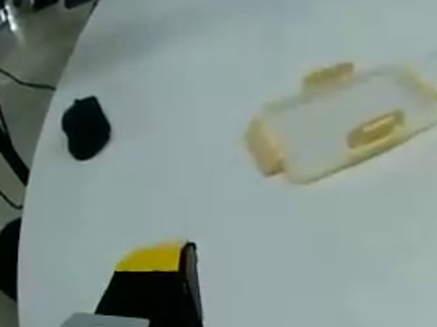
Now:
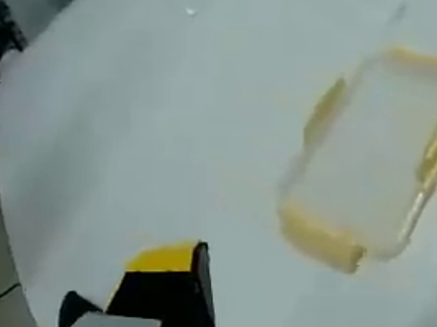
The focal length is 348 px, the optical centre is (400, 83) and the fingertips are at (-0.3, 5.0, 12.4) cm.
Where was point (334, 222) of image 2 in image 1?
[280, 143]
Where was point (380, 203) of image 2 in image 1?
[318, 148]
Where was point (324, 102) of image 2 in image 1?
[328, 71]
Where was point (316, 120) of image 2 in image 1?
[315, 80]
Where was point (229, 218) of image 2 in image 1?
[219, 109]
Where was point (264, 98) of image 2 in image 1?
[299, 59]
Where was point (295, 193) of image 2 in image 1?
[270, 116]
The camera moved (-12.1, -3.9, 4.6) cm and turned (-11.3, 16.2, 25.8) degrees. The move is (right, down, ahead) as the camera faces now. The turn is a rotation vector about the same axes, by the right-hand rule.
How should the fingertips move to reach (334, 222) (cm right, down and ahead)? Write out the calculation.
Match in image 1: (280, 143)
Lens distortion: significant, but it mostly cancels in the depth
Corrected for the turn = (280, 143) rotated by (11.3, -16.2, -25.8) degrees = (193, 153)
Disparity in x = 193 - 334 = -141 px
Pixels from centre = 193 - 400 = -207 px
Depth = (focal length × move right - pixels from centre × move ahead) / disparity = (348 × (-12.1) - (-207) × 4.6) / (-141) = (-4210.8 - (-952.2)) / (-141) = -3258.6 / (-141) = 23.1 cm
Right of the camera ≈ -4.7 cm
Down from the camera ≈ 9.9 cm
Offset = (right, down, depth) - fingertips = (-4.7, 9.9, 23.1) - (-0.3, 5.0, 12.4) = (-4.4, 4.9, 10.7) cm
Between the fingers? no
